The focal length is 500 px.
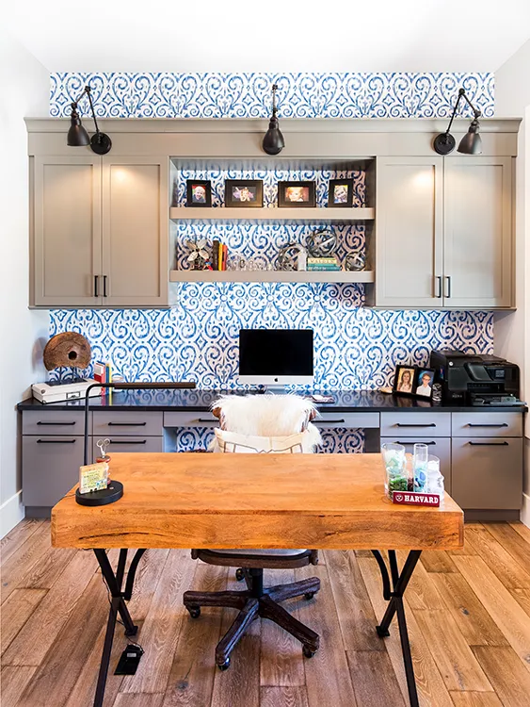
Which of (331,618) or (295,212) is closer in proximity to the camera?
(331,618)

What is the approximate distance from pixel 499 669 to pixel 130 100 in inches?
162

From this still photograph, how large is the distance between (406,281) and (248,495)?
2299mm

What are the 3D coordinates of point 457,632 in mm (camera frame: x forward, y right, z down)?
(2145, 827, 1197)

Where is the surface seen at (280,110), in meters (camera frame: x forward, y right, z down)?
(3.77, 0.11, -1.83)

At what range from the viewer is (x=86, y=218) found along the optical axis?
11.4 ft

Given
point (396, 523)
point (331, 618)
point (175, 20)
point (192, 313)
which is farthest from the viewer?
point (192, 313)

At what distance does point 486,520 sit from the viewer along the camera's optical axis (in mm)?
3357

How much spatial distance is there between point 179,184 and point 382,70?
5.68 feet

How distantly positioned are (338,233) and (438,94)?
1293mm

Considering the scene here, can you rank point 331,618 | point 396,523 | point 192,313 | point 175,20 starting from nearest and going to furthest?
point 396,523, point 331,618, point 175,20, point 192,313

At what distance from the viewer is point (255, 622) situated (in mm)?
2184

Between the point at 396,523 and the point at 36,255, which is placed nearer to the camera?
the point at 396,523

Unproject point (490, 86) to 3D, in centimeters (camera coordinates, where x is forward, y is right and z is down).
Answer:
(378, 171, -202)

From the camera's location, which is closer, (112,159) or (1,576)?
(1,576)

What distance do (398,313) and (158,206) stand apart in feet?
6.36

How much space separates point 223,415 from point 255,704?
1138mm

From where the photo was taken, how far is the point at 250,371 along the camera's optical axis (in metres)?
3.63

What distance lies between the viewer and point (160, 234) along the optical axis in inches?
136

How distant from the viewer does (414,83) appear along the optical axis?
12.4 ft

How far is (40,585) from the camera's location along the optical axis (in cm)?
251

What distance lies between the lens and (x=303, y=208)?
3461 millimetres

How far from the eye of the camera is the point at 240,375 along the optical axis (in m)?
3.62
